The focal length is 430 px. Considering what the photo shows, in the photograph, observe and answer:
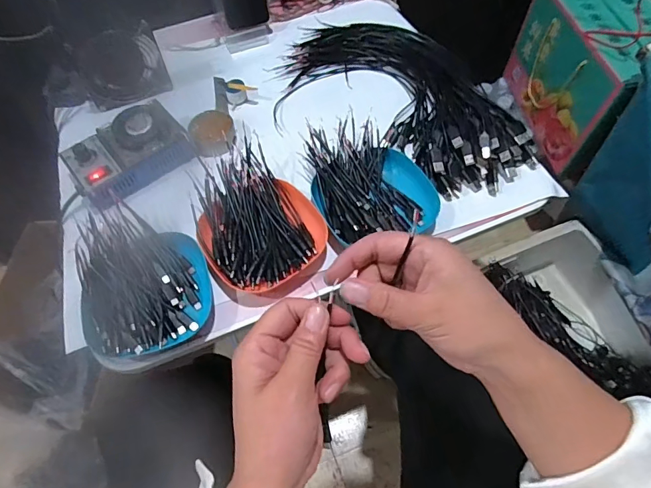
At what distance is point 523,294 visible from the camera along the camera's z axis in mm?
849

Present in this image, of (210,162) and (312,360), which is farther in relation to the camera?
(210,162)

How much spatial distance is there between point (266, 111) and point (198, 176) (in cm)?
17.4

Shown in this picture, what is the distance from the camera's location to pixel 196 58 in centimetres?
70.2

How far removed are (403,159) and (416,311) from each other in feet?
1.072

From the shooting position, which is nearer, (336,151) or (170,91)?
(336,151)

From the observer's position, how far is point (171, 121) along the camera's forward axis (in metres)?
0.568

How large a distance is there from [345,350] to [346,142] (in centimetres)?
33.4

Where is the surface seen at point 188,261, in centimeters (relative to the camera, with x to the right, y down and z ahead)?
(-16.1, 2.1, 49.4)

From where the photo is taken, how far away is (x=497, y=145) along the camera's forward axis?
1.831 ft

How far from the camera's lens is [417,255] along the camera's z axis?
0.290 m

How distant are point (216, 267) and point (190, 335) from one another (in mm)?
79

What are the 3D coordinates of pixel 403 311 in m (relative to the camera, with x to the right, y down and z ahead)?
(0.049, 0.043, 0.273)

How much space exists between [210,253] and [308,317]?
235 mm

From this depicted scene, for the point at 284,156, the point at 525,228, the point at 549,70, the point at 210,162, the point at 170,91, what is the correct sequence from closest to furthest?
1. the point at 210,162
2. the point at 284,156
3. the point at 170,91
4. the point at 549,70
5. the point at 525,228

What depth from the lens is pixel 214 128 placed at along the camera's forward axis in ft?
1.911

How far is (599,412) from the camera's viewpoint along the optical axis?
0.939 ft

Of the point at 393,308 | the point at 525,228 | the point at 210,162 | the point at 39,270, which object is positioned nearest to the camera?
the point at 393,308

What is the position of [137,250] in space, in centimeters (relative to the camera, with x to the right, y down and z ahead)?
(-21.9, 0.8, 48.7)

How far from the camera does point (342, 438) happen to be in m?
0.885

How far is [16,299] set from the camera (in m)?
0.755

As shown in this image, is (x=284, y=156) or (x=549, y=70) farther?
(x=549, y=70)

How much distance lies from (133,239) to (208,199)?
9.8cm
